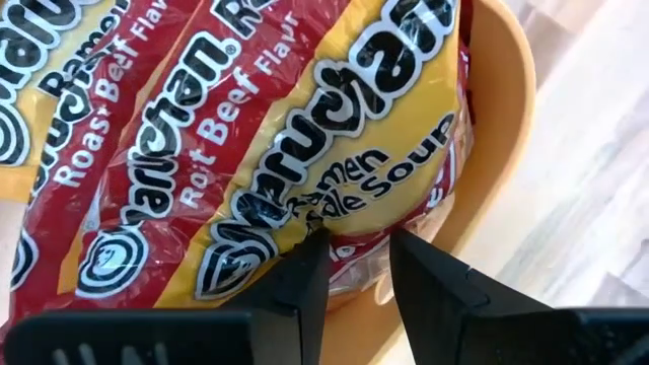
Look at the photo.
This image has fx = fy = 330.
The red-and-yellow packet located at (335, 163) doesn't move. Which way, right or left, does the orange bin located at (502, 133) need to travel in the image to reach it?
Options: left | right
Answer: left
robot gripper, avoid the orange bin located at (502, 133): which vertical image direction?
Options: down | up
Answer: down
